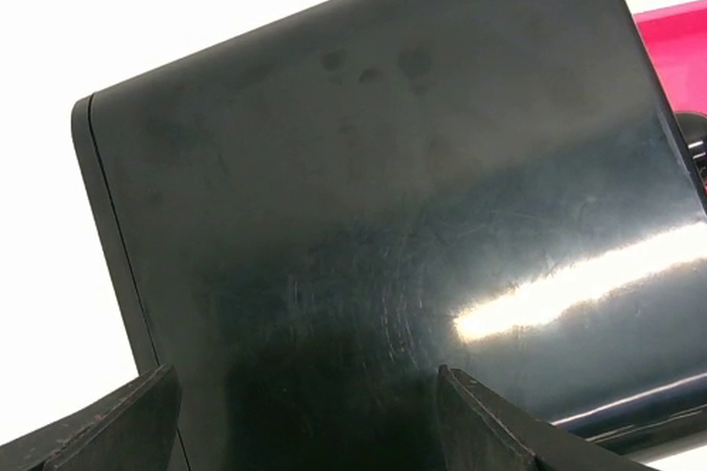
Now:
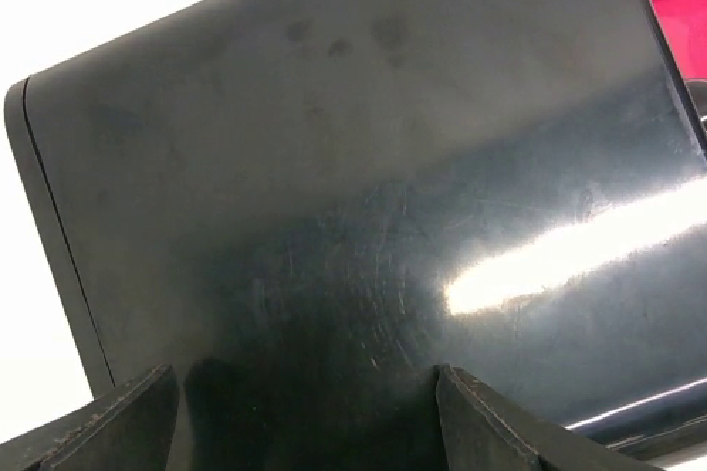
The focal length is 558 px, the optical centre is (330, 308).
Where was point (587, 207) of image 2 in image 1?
[586, 220]
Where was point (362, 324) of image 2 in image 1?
[384, 317]
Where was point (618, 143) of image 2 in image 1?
[614, 164]
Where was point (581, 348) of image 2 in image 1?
[579, 344]
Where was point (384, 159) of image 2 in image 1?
[406, 173]
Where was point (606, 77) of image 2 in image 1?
[605, 106]
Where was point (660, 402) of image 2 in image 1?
[650, 394]
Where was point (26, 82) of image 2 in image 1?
[91, 98]
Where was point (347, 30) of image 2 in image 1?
[377, 60]
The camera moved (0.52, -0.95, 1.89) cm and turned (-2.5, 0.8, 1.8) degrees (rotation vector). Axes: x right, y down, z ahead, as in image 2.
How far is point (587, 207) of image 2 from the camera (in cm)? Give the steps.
Same point in image 1: (586, 220)
Lens distortion: small
Without the rotation = (586, 220) rotated by (2.5, -0.8, -1.8) degrees = (575, 188)
Parallax in y = 188 − 207 = -19 px
Pixels from centre = 188 − 308 = -120 px
Depth = (focal length × move down − pixels from centre × move ahead) ÷ parallax = (558 × (-0.95) − (-120) × 1.89) ÷ (-19) = (-530.1 − (-226.8)) ÷ (-19) = -303.3 ÷ (-19) = 16.0 cm
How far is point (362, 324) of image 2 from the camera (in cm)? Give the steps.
Same point in image 1: (384, 317)
Lens distortion: small
Without the rotation = (384, 317) rotated by (2.5, -0.8, -1.8) degrees = (376, 291)
Parallax in y = 291 − 324 = -33 px
Pixels from centre = 291 − 308 = -17 px
Depth = (focal length × move down − pixels from centre × move ahead) ÷ parallax = (558 × (-0.95) − (-17) × 1.89) ÷ (-33) = (-530.1 − (-32.13)) ÷ (-33) = -497.97 ÷ (-33) = 15.1 cm
